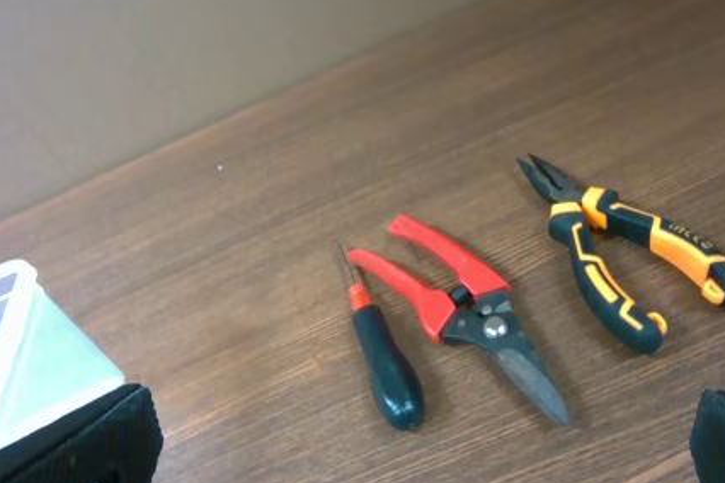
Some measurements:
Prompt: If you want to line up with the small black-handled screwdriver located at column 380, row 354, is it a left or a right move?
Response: left

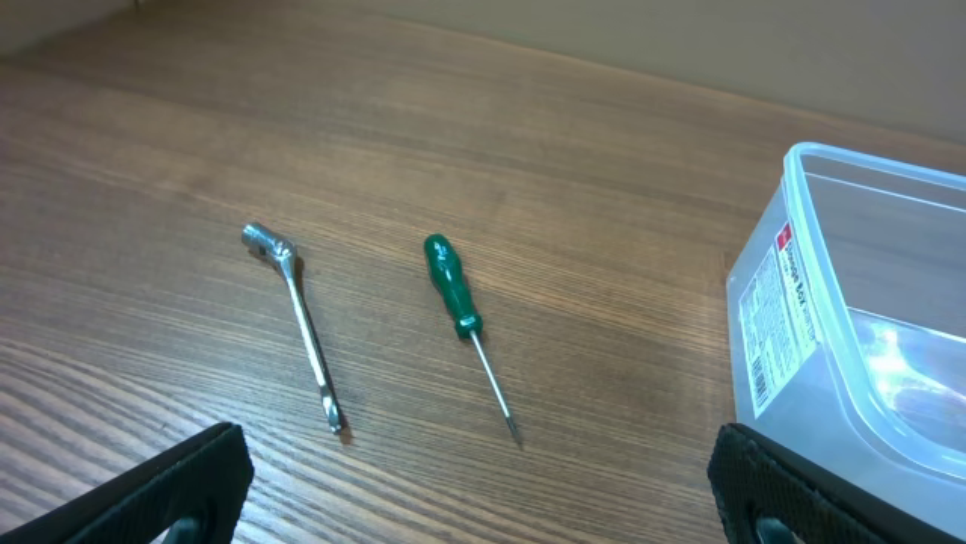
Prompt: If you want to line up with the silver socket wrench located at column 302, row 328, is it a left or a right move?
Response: left

